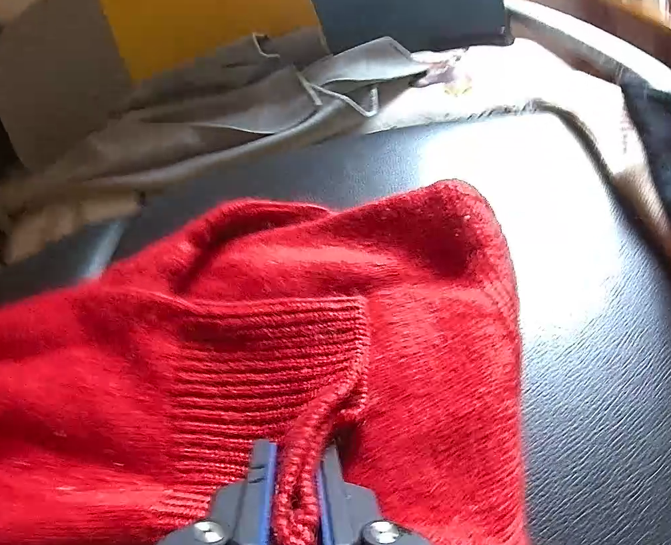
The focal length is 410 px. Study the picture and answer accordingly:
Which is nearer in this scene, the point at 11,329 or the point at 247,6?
the point at 11,329

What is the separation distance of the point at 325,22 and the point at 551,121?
54.8 cm

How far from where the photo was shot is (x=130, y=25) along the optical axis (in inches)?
25.22

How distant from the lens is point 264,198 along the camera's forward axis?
0.909 feet

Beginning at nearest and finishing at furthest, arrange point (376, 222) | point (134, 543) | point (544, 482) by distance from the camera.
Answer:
point (134, 543)
point (544, 482)
point (376, 222)

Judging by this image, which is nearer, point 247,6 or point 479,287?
point 479,287

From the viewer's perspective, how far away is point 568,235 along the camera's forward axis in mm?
194

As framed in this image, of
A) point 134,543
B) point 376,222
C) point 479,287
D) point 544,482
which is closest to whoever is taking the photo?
point 134,543

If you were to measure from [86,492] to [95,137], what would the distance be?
2.309 feet

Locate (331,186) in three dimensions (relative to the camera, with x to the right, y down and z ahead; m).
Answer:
(-0.002, -0.057, 0.268)

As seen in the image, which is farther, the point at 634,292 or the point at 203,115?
the point at 203,115

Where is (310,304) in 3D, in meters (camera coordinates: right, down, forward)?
(-0.009, 0.012, 0.151)

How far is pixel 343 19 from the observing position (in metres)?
0.662

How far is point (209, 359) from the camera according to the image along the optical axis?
0.472ft

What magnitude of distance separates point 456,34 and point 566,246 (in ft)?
2.171

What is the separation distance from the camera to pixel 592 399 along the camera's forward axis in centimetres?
13.3

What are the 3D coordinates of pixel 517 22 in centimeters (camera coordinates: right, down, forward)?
(37.0, -51.2, 65.3)

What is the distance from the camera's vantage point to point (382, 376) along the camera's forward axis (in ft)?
0.427

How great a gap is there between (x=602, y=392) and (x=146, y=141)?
2.156 ft

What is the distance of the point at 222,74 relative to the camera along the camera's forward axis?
0.623m

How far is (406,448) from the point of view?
11.3 centimetres

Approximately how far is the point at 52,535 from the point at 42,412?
6.0 cm

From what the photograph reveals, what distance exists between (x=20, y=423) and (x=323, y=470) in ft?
0.479
